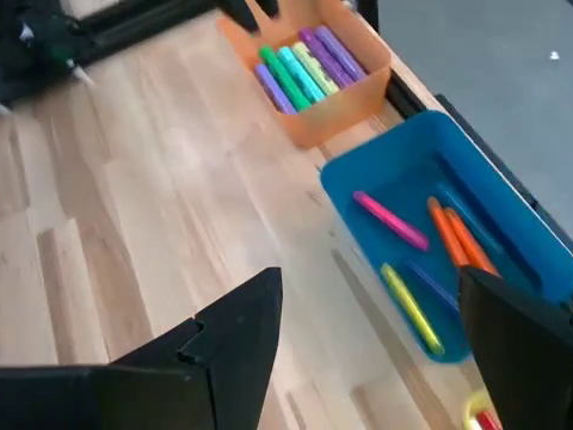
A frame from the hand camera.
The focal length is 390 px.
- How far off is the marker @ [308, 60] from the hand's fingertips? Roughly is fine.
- 40 cm
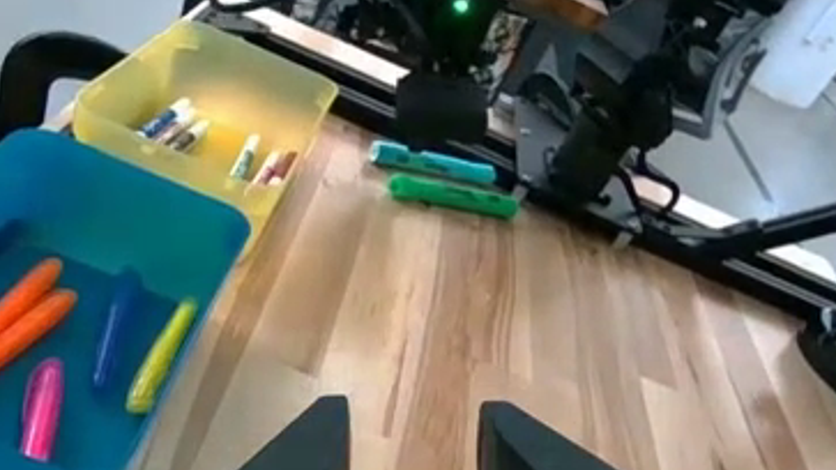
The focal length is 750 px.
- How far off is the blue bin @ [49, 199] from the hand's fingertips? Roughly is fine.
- 34 cm
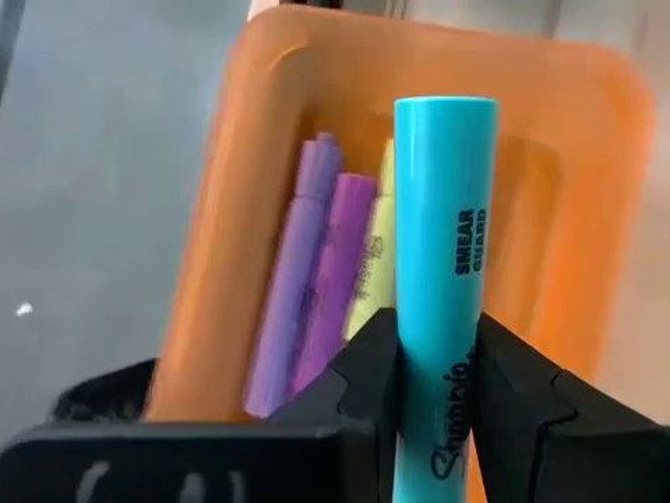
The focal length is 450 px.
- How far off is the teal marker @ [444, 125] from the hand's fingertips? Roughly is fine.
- 6 cm
